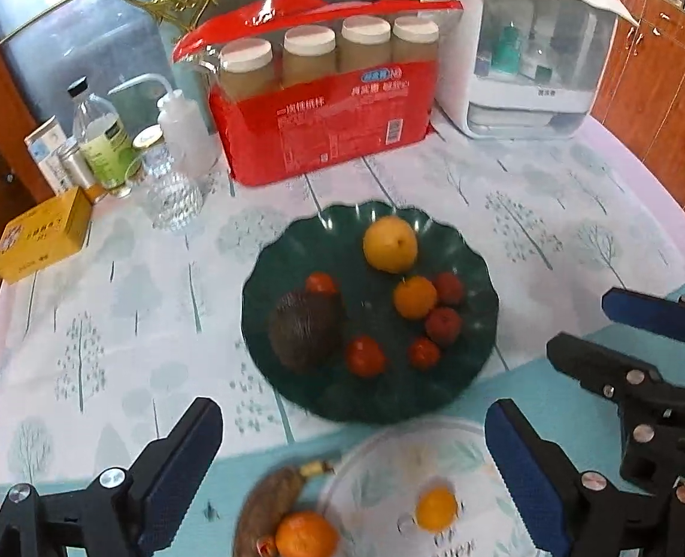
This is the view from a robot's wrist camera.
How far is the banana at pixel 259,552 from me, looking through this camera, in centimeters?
21.3
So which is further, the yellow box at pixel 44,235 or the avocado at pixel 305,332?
yellow box
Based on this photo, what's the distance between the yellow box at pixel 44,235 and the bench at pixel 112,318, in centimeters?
19.9
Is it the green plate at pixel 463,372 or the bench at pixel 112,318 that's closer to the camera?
green plate
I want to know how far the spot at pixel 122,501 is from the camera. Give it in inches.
2.4
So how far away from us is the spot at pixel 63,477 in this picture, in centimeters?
26.5
